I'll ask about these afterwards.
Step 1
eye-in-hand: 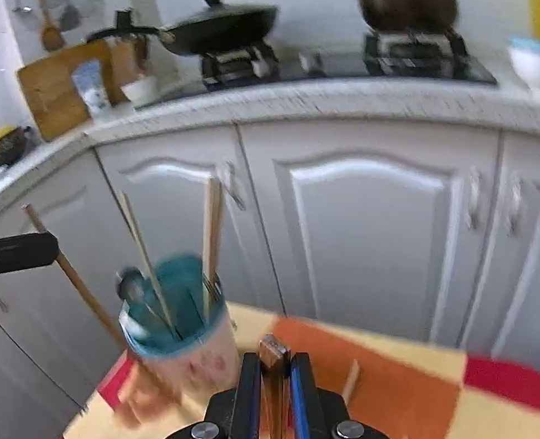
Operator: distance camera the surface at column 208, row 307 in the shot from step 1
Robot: Roughly 14.4in from the viewpoint.
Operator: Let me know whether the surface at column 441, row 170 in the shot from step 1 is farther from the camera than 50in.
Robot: No.
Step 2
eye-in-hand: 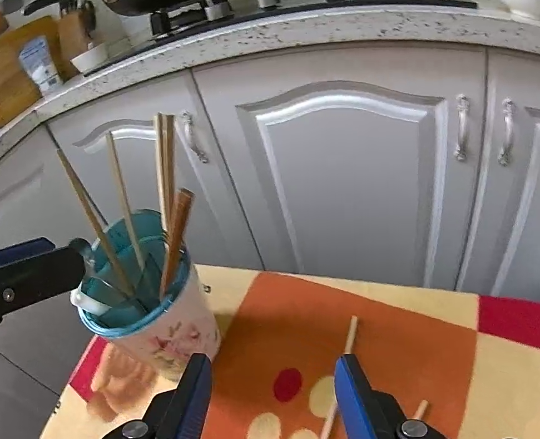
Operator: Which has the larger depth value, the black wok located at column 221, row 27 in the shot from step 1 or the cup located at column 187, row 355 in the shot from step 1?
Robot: The black wok.
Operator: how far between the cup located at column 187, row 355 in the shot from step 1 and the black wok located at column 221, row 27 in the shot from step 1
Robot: Looks like 27.4in.
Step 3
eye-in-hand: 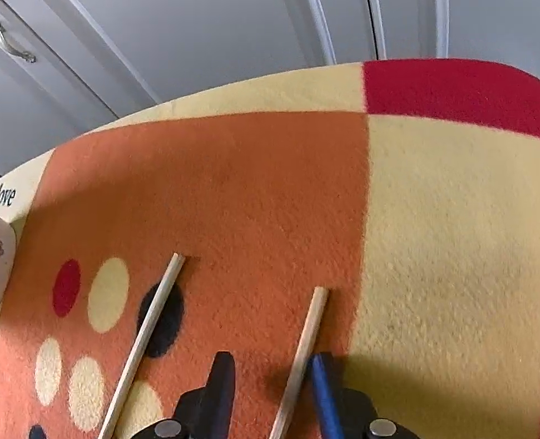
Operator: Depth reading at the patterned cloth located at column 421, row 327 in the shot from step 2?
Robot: Roughly 12.0in.
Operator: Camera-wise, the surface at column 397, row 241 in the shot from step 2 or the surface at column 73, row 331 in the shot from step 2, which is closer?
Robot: The closer one is the surface at column 397, row 241 in the shot from step 2.
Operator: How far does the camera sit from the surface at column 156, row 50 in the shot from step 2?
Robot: 19.9in, roughly.
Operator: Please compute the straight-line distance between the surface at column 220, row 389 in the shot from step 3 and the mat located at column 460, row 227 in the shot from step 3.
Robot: Best guess: 4.3in.
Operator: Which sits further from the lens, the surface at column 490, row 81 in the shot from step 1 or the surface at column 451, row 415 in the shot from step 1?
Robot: The surface at column 490, row 81 in the shot from step 1 is more distant.
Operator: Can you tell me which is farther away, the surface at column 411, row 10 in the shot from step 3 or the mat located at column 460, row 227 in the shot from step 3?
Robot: The more distant is the surface at column 411, row 10 in the shot from step 3.
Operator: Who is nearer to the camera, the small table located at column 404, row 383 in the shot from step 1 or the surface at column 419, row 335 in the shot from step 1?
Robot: That's the small table located at column 404, row 383 in the shot from step 1.
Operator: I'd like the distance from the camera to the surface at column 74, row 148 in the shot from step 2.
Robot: Close to 28.6in.
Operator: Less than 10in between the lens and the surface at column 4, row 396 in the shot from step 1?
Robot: No.
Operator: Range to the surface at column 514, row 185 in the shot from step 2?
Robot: That's 17.9in.
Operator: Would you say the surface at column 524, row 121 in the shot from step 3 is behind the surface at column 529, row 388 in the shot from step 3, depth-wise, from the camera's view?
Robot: Yes.
